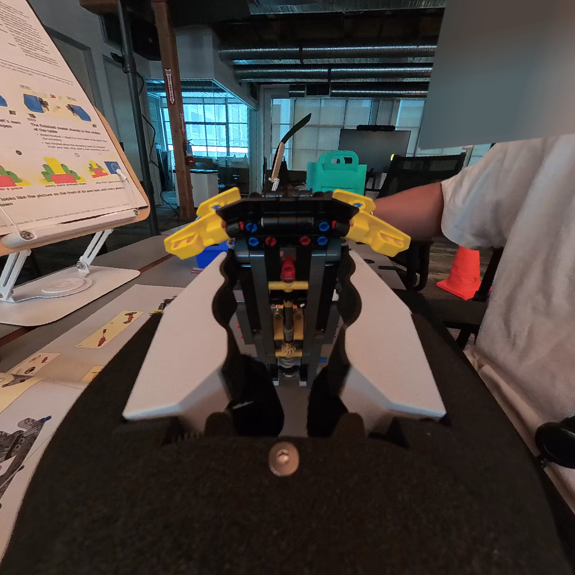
Question: Is distance camera to pixel (x=294, y=279) smaller than 10 centimeters?
Answer: no

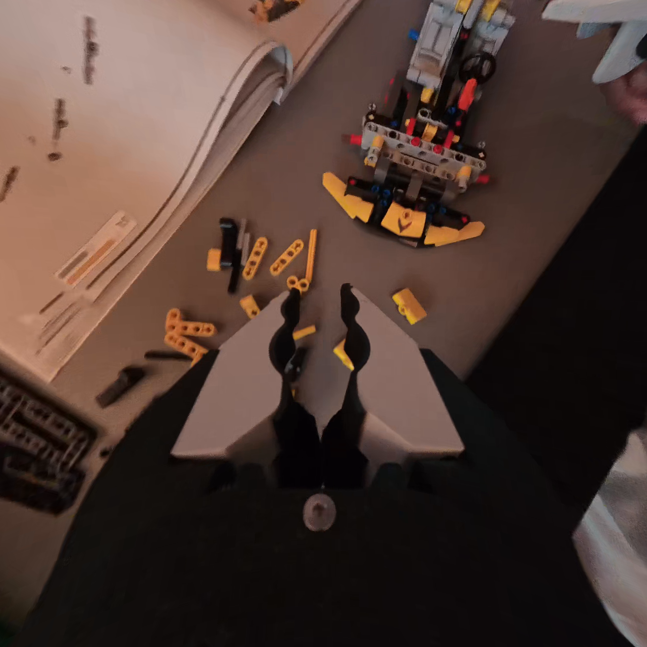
Question: Is distance camera to pixel (x=299, y=412) smaller than 8 centimeters?
Answer: no

